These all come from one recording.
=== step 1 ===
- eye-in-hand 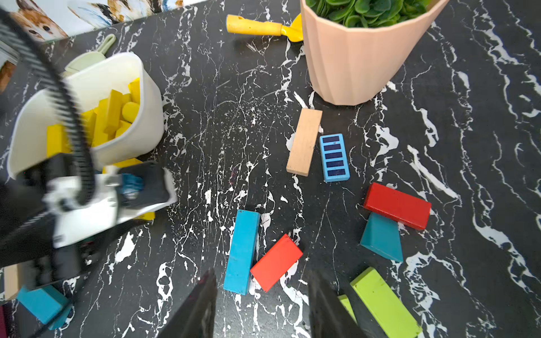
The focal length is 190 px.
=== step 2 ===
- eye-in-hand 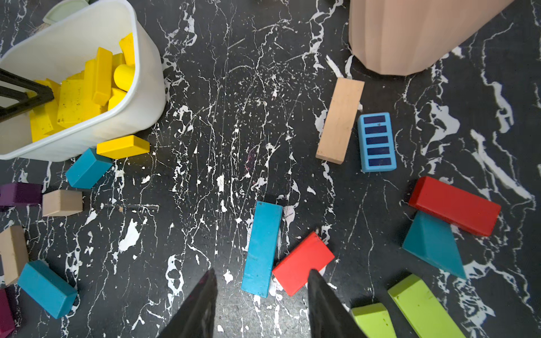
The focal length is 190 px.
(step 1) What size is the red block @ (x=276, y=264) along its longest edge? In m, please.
0.060 m
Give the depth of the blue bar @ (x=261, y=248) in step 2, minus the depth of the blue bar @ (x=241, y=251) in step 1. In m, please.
-0.031 m
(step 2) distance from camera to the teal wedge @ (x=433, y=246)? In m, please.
0.162 m
